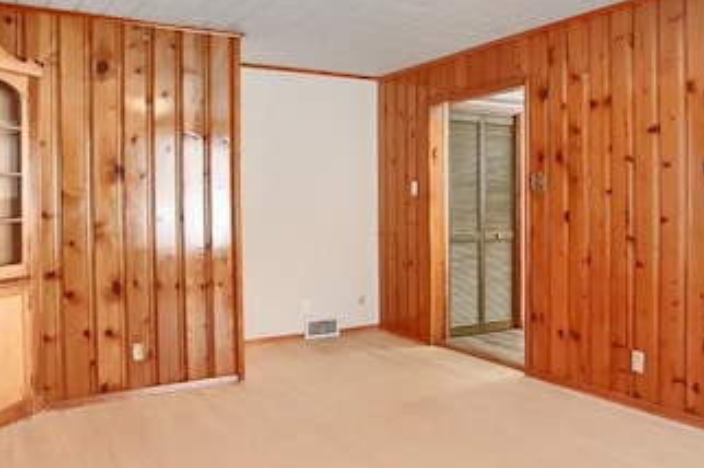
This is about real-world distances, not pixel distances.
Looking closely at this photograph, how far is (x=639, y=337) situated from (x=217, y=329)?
9.46 ft

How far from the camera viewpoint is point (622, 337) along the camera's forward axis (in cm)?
408

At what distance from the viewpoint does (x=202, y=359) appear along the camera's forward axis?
507 cm

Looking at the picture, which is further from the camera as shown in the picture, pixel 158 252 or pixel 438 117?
pixel 438 117

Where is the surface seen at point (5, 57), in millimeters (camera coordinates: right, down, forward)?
(-1930, -1009, 4202)

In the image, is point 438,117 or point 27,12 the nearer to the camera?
point 27,12

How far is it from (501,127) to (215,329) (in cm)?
327

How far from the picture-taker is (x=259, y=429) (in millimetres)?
4014

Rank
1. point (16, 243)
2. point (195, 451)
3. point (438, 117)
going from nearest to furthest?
point (195, 451)
point (16, 243)
point (438, 117)

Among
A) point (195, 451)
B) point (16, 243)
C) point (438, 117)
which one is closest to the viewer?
point (195, 451)

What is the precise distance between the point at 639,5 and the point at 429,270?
2.90 m

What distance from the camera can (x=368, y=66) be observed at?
607cm

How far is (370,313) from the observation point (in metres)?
6.70

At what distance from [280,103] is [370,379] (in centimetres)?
261

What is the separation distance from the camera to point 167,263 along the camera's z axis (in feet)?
16.2

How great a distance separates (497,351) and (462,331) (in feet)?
2.14

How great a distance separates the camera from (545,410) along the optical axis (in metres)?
4.08

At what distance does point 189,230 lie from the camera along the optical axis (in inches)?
197

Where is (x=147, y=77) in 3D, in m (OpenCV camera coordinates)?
(-1.33, -1.05, 4.81)

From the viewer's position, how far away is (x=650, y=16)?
3772 mm

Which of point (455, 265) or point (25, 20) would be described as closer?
point (25, 20)

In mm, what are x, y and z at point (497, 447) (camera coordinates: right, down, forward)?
(757, 1092, 3516)

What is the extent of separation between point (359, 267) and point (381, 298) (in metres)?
0.38
